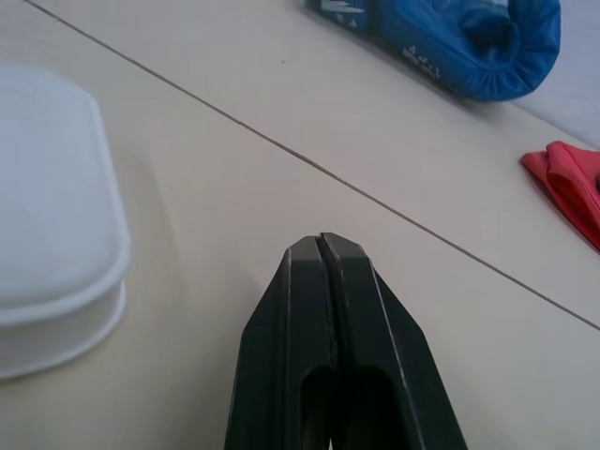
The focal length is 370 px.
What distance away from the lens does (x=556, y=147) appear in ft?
1.144

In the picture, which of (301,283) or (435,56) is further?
(435,56)

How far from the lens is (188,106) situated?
0.606 ft

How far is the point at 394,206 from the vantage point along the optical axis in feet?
0.657

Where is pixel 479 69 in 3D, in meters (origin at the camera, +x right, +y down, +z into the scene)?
(0.182, -0.153, 0.362)

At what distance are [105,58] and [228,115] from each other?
0.067m

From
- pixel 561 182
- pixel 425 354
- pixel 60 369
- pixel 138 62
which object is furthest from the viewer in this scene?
pixel 561 182

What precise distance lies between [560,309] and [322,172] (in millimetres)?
150

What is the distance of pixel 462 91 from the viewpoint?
380 millimetres

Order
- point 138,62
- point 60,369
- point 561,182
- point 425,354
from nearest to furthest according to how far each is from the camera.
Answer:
point 425,354
point 60,369
point 138,62
point 561,182

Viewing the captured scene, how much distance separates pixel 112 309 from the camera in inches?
3.69

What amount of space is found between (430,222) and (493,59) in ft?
0.833

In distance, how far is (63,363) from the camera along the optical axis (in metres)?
0.085

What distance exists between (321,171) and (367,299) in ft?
0.442

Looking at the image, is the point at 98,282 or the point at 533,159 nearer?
the point at 98,282

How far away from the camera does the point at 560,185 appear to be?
0.312m

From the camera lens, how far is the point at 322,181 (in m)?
0.188

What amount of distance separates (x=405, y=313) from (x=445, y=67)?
0.375 m

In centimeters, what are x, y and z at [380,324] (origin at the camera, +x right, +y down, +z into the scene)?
(1.4, 1.7, 6.2)

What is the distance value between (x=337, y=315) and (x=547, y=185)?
0.334m

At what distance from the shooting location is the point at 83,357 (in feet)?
0.286

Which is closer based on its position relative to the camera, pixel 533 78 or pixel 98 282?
pixel 98 282

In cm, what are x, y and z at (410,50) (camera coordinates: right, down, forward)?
(11.7, -17.8, 37.6)
